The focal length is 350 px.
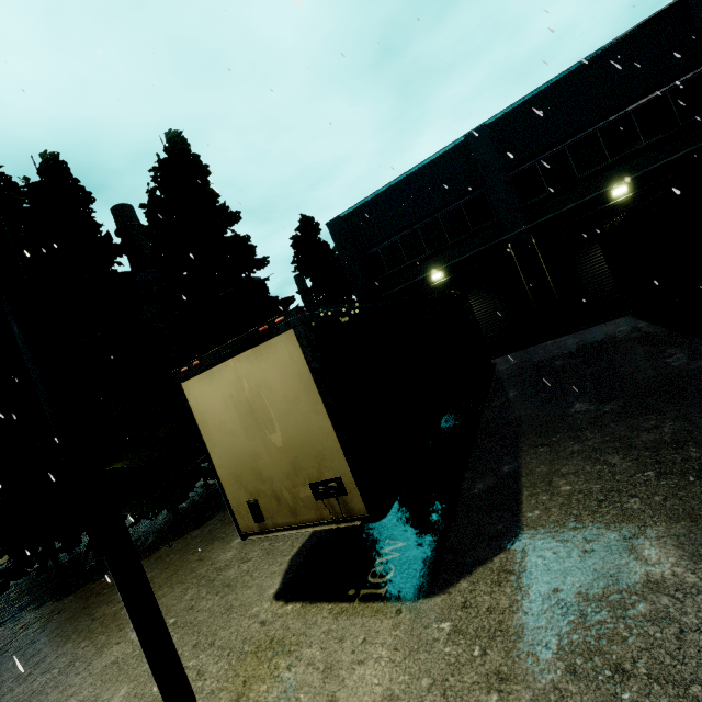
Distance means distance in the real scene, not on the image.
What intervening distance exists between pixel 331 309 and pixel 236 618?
4.64 m

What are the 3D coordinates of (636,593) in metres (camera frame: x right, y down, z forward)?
(2.52, 2.14, 3.10)

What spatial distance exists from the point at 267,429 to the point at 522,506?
372 cm

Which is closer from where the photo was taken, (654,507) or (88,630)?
(654,507)

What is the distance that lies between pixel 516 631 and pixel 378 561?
219 cm

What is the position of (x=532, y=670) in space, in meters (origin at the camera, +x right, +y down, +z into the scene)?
(1.46, 2.57, 2.83)

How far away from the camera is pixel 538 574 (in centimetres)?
372

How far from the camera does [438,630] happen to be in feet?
11.6

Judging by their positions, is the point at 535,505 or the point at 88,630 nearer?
the point at 535,505

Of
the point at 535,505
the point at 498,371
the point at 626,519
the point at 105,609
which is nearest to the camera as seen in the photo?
the point at 626,519

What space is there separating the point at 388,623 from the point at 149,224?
2290cm

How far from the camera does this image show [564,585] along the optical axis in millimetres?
3469

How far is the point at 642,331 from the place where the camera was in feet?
37.1

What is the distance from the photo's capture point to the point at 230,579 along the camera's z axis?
6.23 metres

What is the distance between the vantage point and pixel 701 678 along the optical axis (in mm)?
2363

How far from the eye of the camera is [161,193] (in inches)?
532

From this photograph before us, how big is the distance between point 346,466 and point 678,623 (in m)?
3.00

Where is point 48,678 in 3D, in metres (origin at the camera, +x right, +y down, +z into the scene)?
(-4.72, 5.12, 5.48)

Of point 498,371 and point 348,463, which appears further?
point 498,371

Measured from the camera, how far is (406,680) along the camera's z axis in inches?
124

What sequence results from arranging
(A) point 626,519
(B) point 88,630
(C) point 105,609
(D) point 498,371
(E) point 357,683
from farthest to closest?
1. (D) point 498,371
2. (C) point 105,609
3. (B) point 88,630
4. (A) point 626,519
5. (E) point 357,683

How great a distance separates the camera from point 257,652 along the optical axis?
4246 mm

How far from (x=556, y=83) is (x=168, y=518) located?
2255 centimetres
